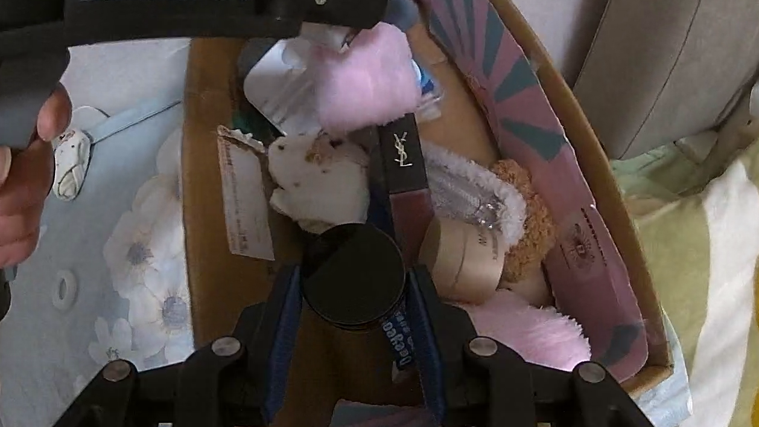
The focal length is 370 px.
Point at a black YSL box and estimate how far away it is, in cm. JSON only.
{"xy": [405, 156], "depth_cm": 17.0}
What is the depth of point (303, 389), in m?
0.159
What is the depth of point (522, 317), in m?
0.130
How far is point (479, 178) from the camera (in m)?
0.166
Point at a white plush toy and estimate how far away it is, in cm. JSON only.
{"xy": [318, 186], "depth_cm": 18.1}
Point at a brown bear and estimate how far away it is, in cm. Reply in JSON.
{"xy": [534, 232], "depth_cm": 15.7}
